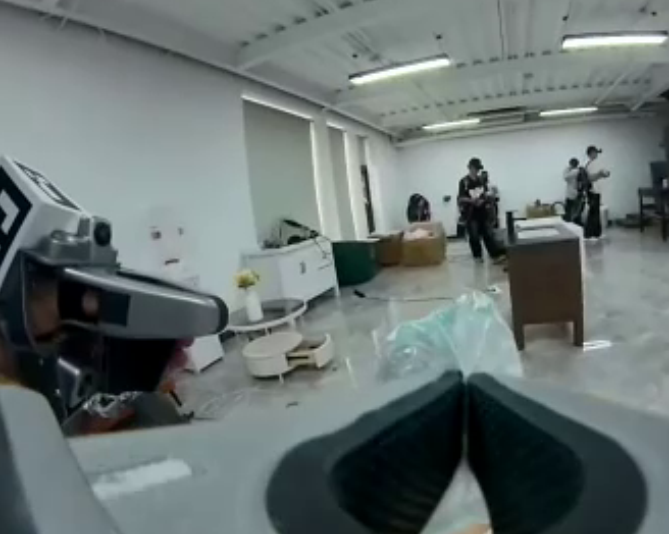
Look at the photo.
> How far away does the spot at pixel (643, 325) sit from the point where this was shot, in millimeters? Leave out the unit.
1441
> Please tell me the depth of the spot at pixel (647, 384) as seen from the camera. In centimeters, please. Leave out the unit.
100
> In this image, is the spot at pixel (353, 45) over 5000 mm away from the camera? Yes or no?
no
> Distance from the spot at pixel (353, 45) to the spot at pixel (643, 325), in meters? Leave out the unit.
3.99
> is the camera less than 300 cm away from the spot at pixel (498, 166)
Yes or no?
no
